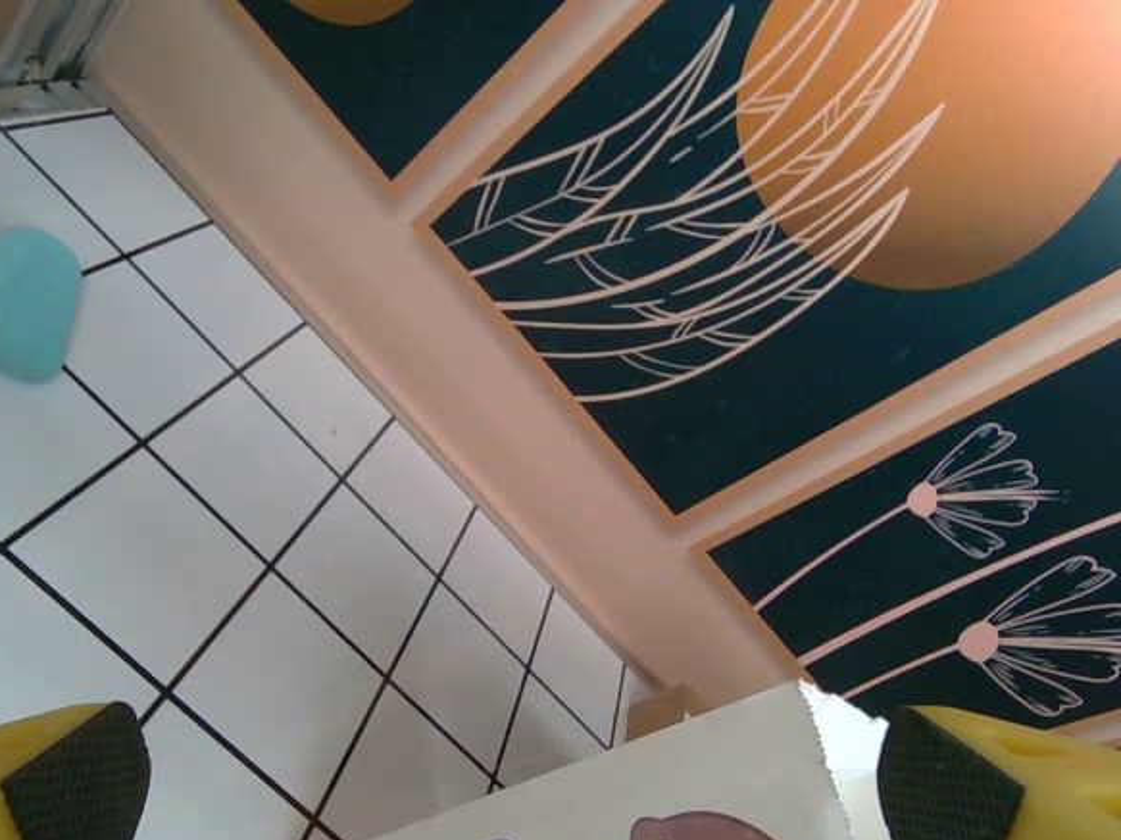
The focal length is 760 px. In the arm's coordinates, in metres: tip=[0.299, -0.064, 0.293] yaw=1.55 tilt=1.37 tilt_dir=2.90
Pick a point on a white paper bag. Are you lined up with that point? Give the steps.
White paper bag: at (662, 829)
Where the gripper would land if lowered vertically: below the image
Offset right in the image ≈ 0.139 m
Offset up in the image ≈ 0.045 m
Image right, in the arm's axes = (cos(yaw), sin(yaw)) = (cos(1.55), sin(1.55)) = (0.021, 1.000)
Image up, in the arm's axes = (-sin(yaw), cos(yaw)) = (-1.000, 0.021)
Move = offset right · image right + offset up · image up = 0.139 · (0.021, 1.000) + 0.045 · (-1.000, 0.021) = (-0.042, 0.140) m
Goal = tip + move = (0.299, -0.064) + (-0.042, 0.140) = (0.257, 0.076) m
Distance to move = √((-0.042)² + 0.140²) = 0.146 m
Lined up (within 0.02 m)? 0.146 ≥ 0.02, so no
